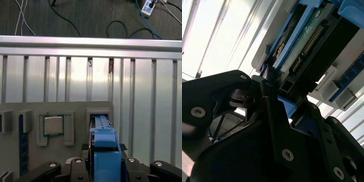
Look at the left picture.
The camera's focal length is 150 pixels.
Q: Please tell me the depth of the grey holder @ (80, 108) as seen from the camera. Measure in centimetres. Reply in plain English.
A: The grey holder @ (80, 108) is at a depth of 27.0 cm.
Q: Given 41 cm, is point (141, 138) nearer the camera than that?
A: Yes.
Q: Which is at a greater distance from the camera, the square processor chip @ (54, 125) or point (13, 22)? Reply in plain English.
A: Comparing the square processor chip @ (54, 125) with point (13, 22), the object at greater depth is point (13, 22).
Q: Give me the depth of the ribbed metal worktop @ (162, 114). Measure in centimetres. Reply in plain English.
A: The ribbed metal worktop @ (162, 114) is at a depth of 27.9 cm.
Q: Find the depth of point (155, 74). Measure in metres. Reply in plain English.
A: Measured from the camera, point (155, 74) is 0.283 m away.
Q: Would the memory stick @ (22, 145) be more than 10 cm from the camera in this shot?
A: Yes.
